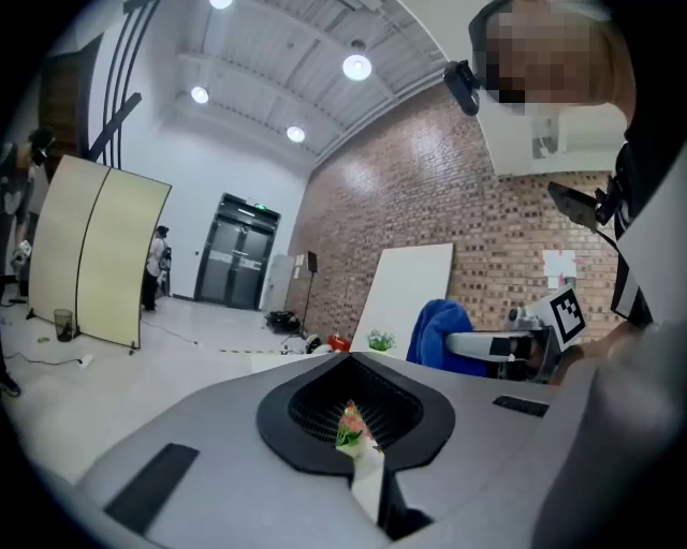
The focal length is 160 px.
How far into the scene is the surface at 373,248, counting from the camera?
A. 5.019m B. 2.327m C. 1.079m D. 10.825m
B. 2.327m
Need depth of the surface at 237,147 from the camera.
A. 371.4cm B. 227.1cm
A. 371.4cm
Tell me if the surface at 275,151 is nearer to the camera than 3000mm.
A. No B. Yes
A. No
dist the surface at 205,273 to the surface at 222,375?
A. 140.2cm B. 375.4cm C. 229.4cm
B. 375.4cm
